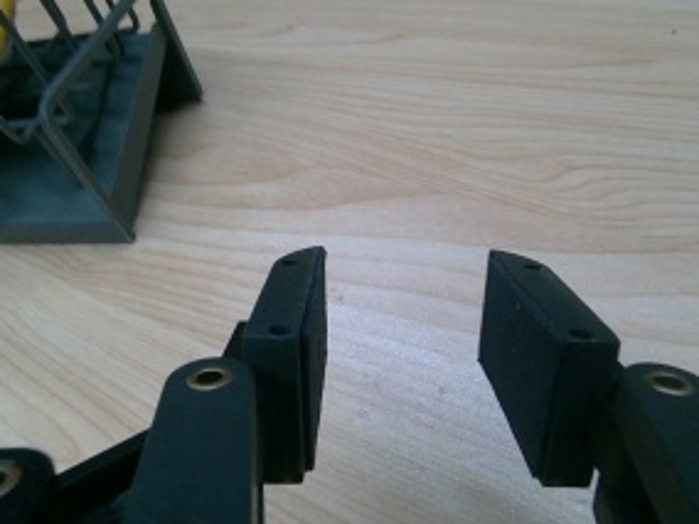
<question>From this vantage point, how far off is point (129,220)?
[A] 214 millimetres [B] 101 millimetres [C] 22 millimetres [D] 48 millimetres</question>
<answer>[A]</answer>
<question>Compute the depth of point (158,392) in camera coordinates.
[A] 250 millimetres [B] 170 millimetres</question>
<answer>[B]</answer>
<question>What depth would a depth sensor at the camera report for point (552,458)?
[A] 76 millimetres [B] 137 millimetres [C] 247 millimetres</question>
<answer>[A]</answer>
<question>What's the range from the camera to point (203,343)?
[A] 178 millimetres [B] 92 millimetres</question>
<answer>[A]</answer>
